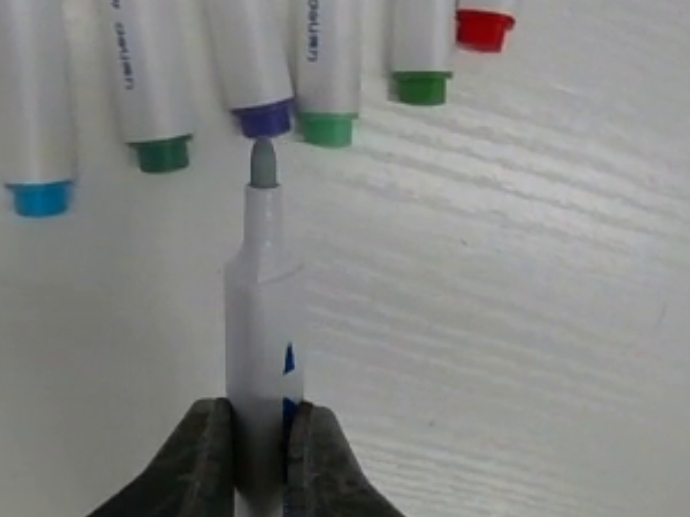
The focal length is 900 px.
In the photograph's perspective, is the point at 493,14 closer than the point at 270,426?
No

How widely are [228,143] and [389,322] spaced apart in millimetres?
55

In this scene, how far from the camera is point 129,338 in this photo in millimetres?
190

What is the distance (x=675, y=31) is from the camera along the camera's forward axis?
0.697 feet

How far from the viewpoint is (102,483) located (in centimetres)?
19.4

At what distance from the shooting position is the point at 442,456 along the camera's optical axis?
21.6 centimetres

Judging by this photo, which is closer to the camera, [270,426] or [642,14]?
[270,426]

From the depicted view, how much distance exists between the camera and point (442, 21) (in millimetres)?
189

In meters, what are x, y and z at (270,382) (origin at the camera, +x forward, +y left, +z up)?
(0.142, 0.012, -0.020)

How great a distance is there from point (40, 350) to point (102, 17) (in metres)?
0.069

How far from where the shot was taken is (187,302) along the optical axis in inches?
7.55

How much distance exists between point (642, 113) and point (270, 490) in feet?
0.424

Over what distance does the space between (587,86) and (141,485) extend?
0.482 ft

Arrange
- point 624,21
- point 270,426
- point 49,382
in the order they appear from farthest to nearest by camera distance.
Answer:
point 624,21
point 49,382
point 270,426

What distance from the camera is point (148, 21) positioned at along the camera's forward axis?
0.569 ft

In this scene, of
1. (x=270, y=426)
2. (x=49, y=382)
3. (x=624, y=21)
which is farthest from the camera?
(x=624, y=21)

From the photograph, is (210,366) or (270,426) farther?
(210,366)

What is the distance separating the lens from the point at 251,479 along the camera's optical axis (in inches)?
5.56

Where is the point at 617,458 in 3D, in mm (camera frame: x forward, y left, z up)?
(230, -69, -51)

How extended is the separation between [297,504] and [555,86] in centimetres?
13.7

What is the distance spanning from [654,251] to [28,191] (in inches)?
5.71

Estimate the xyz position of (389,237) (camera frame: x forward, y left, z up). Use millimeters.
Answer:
(202, -10, 4)

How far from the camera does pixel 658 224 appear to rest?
0.221 meters
